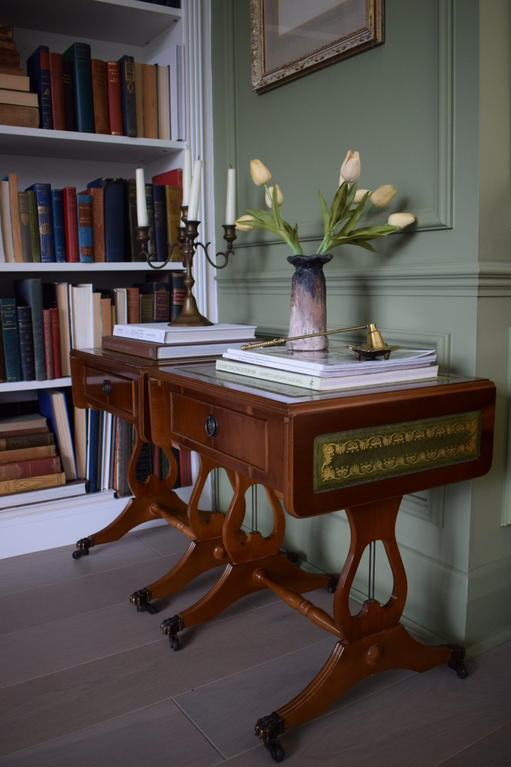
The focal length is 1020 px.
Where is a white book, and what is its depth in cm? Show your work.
Location: (325, 380)
Edge pixels: (217, 368), (434, 377)
Size in the image = √((434 − 217)² + (377 − 368)²) = 217 px
Actual size ≈ 32.2 cm
Distance from the camera = focal length × actual size ÷ size in the image = 1020 × 32.2 ÷ 217 = 151.4 cm
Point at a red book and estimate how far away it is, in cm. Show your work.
Location: (57, 91)
Edge pixels: (55, 53), (59, 129)
Size in the image = √((59 − 55)² + (129 − 53)²) = 76 px
Actual size ≈ 15.8 cm
Distance from the camera = focal length × actual size ÷ size in the image = 1020 × 15.8 ÷ 76 = 212.1 cm
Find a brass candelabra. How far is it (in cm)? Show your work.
Location: (187, 262)
Edge pixels: (184, 205), (191, 325)
Size in the image = √((191 − 184)² + (325 − 205)²) = 120 px
Actual size ≈ 22.7 cm
Distance from the camera = focal length × actual size ÷ size in the image = 1020 × 22.7 ÷ 120 = 192.9 cm
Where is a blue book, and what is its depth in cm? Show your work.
Location: (35, 303)
Edge pixels: (27, 278), (44, 380)
Size in the image = √((44 − 27)² + (380 − 278)²) = 103 px
Actual size ≈ 21.8 cm
Distance from the camera = focal length × actual size ÷ size in the image = 1020 × 21.8 ÷ 103 = 215.9 cm
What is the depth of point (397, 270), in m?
1.743
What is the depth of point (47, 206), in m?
2.130
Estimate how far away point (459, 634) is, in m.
1.705
